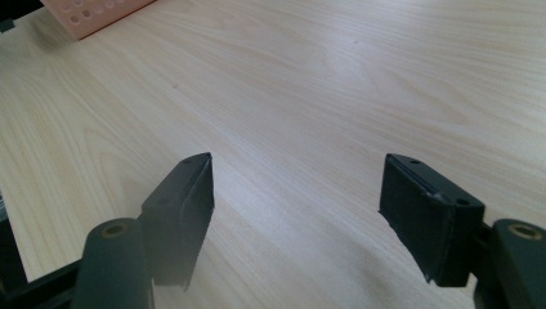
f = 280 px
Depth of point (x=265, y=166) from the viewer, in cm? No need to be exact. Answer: 18 cm
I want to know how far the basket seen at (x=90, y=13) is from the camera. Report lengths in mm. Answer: 341 mm
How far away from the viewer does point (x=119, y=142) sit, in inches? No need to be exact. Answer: 9 in
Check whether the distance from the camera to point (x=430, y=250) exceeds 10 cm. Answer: nope
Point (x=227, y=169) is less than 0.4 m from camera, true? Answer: yep
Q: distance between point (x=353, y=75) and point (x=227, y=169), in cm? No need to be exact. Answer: 12 cm
